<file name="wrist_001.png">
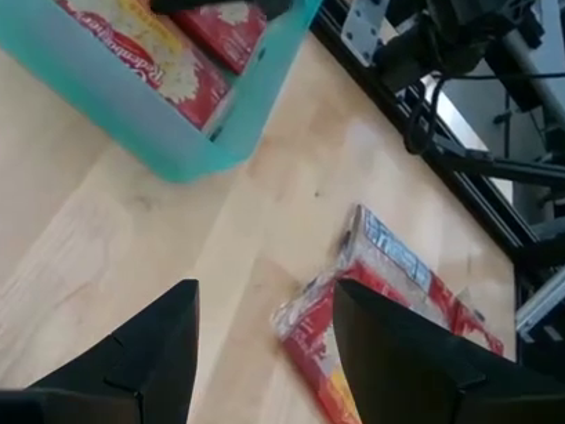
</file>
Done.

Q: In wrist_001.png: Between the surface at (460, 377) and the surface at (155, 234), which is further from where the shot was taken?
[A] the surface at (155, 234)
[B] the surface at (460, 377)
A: [A] the surface at (155, 234)
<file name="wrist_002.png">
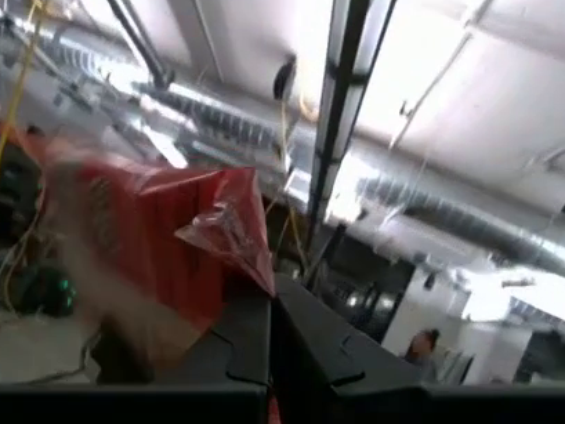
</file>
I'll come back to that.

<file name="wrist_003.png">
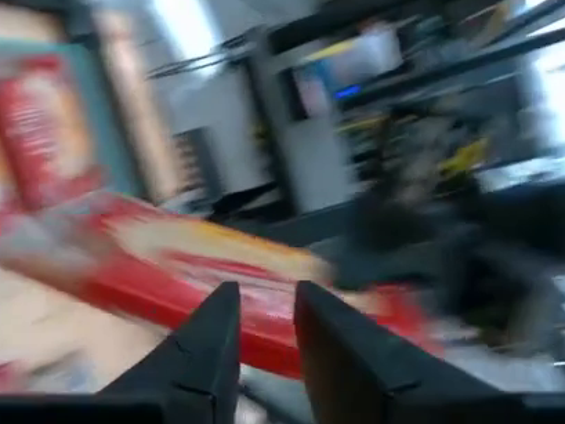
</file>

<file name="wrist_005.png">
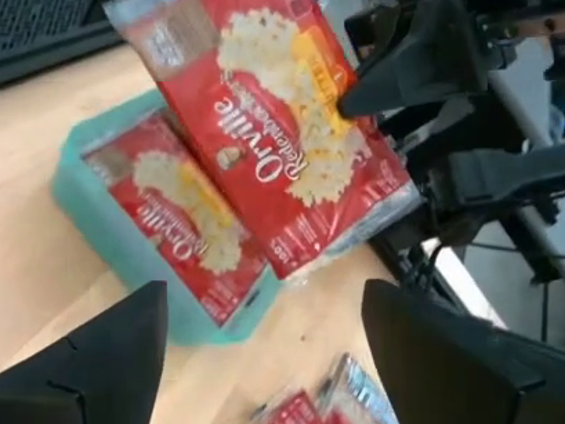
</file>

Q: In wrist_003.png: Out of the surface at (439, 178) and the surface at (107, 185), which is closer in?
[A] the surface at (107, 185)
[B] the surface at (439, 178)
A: [B] the surface at (439, 178)
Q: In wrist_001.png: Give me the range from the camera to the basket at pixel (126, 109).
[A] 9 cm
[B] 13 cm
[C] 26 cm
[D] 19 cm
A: [C] 26 cm
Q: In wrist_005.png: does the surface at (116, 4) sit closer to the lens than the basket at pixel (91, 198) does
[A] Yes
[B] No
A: [A] Yes
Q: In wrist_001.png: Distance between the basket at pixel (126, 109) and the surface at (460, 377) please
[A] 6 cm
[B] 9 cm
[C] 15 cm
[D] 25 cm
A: [D] 25 cm
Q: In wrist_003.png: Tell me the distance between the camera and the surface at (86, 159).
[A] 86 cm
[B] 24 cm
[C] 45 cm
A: [C] 45 cm
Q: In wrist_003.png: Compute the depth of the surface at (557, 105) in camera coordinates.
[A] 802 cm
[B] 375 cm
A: [B] 375 cm
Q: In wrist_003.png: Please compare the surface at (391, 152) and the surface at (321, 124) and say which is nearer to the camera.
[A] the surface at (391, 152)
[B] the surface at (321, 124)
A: [A] the surface at (391, 152)
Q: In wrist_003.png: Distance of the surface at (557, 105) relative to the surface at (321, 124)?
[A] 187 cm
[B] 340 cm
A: [B] 340 cm
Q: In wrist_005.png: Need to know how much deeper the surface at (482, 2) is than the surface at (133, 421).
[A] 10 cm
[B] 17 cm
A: [B] 17 cm
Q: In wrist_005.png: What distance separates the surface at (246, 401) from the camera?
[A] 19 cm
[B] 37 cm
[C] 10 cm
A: [B] 37 cm
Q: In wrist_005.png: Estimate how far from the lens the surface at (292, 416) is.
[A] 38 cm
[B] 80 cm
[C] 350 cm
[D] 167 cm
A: [A] 38 cm
